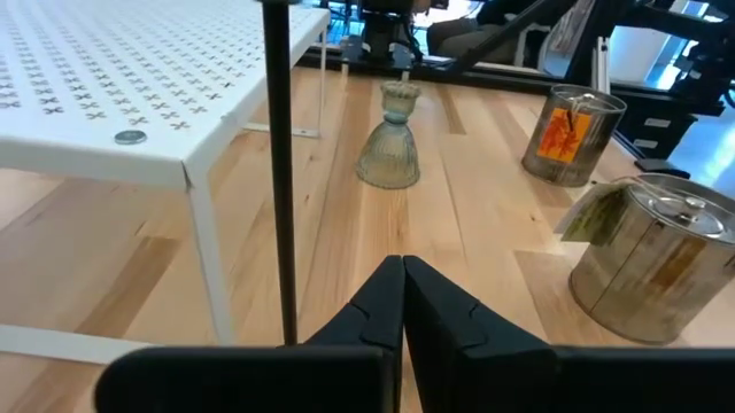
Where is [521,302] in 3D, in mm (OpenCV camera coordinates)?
(116, 71, 284)

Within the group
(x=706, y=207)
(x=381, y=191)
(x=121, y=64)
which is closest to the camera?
(x=121, y=64)

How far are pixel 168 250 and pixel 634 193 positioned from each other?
0.341 metres

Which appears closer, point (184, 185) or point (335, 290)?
point (184, 185)

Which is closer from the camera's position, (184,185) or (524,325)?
(184,185)

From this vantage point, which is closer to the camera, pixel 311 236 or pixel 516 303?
pixel 516 303

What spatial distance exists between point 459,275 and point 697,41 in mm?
790

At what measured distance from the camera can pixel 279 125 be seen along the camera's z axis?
0.330 feet

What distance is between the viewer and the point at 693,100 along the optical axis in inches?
27.91

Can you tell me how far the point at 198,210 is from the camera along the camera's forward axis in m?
0.141

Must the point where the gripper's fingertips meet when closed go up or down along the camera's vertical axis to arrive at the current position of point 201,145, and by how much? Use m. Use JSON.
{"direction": "up", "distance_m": 0.044}

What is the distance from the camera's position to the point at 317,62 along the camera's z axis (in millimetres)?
701

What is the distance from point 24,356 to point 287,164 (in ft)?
0.732

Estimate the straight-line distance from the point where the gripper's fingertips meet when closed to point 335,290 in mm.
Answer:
173

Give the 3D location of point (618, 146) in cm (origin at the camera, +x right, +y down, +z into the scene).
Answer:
(37.3, -9.6, 55.3)

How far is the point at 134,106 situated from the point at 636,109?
0.855 meters

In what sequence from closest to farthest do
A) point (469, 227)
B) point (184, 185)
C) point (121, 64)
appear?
point (184, 185) → point (121, 64) → point (469, 227)

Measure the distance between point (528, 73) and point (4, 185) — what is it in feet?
2.643

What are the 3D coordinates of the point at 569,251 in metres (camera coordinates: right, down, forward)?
(0.182, 0.038, 0.339)

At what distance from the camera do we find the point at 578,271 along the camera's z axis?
0.970 ft

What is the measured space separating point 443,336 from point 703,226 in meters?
0.260

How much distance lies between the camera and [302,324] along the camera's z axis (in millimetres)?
248

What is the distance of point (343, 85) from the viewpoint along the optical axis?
25.29 inches

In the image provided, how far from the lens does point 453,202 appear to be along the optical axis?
1.260 ft

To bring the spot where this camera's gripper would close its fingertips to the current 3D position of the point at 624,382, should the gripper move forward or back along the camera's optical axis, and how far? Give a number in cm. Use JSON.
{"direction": "back", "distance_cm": 7.4}

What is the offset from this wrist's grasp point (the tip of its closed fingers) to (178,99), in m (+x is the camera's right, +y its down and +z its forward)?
(-0.104, -0.073, 0.071)

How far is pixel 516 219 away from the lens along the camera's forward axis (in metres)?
0.371
